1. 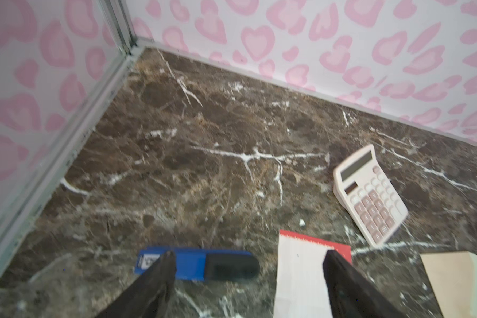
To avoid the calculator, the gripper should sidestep left.
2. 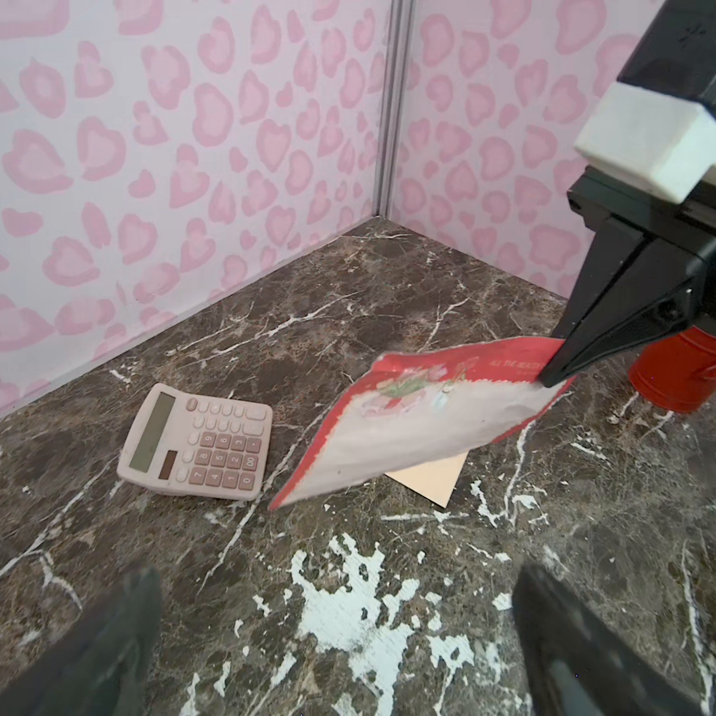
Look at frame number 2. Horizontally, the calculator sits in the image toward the left.
